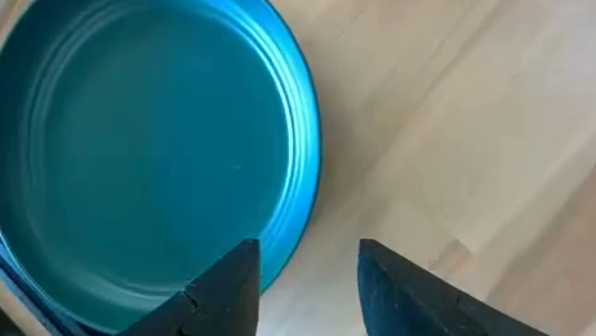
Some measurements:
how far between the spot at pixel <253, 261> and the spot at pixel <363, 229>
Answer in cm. Approximately 13.5 centimetres.
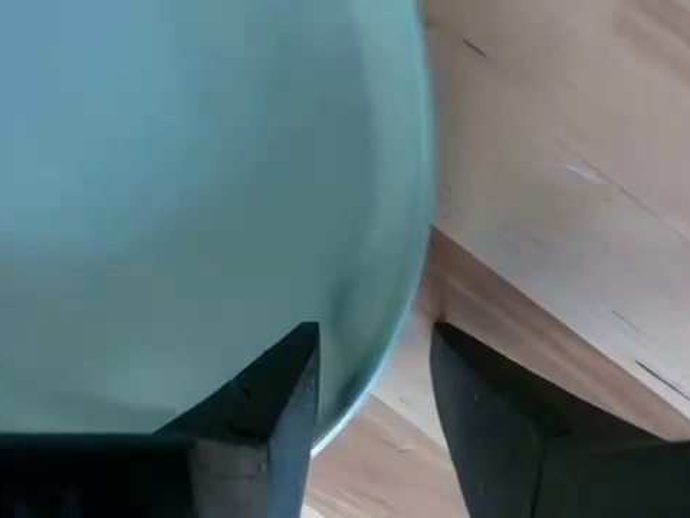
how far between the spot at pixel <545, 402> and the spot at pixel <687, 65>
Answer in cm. Approximately 6.6 centimetres.
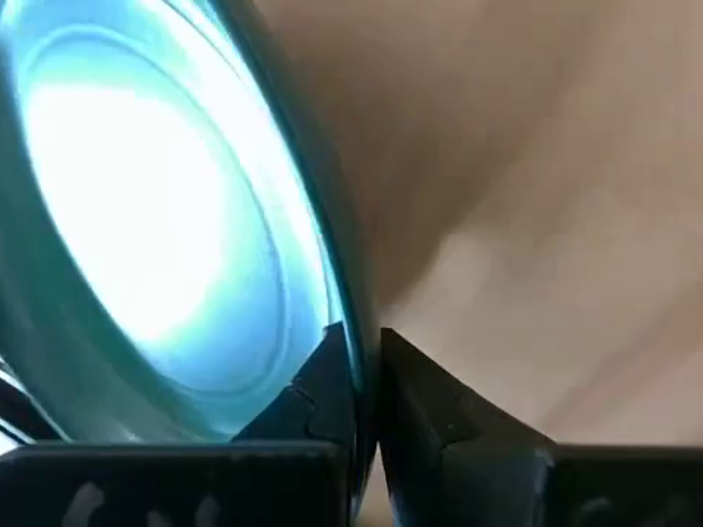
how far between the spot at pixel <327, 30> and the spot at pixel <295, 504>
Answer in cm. Approximately 11.2 centimetres.
